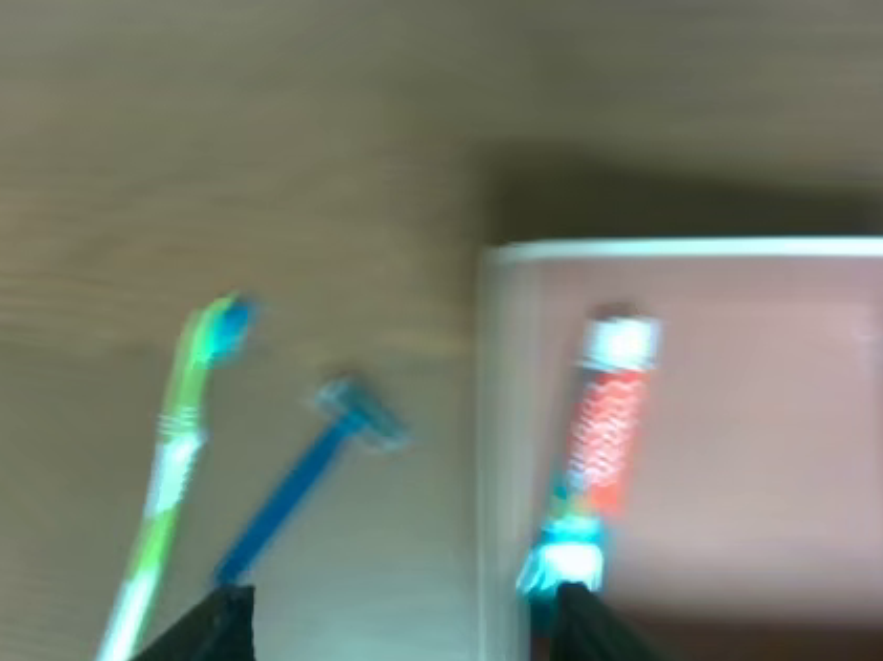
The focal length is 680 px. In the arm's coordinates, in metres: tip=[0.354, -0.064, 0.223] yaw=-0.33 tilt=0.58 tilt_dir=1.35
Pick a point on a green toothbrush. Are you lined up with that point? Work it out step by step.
Green toothbrush: at (217, 328)
Where the gripper would land: (416, 510)
Offset right in the image ≈ -0.100 m
Offset up in the image ≈ 0.088 m
Image right, in the arm's axes = (cos(yaw), sin(yaw)) = (cos(-0.33), sin(-0.33)) = (0.946, -0.324)
Image up, in the arm's axes = (-sin(yaw), cos(yaw)) = (0.324, 0.946)
Move = offset right × image right + offset up × image up = -0.100 × (0.946, -0.324) + 0.088 × (0.324, 0.946) = (-0.066, 0.116) m
New position = tip + move = (0.354, -0.064) + (-0.066, 0.116) = (0.288, 0.052) m
Length of the move = √((-0.066)² + 0.116²) = 0.133 m
Lined up (within 0.02 m)? 0.133 ≥ 0.02, so no
